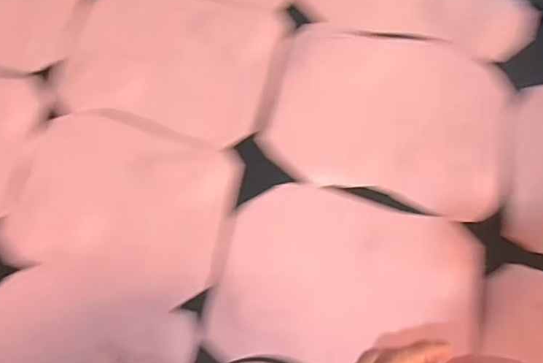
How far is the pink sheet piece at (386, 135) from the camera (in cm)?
50.1
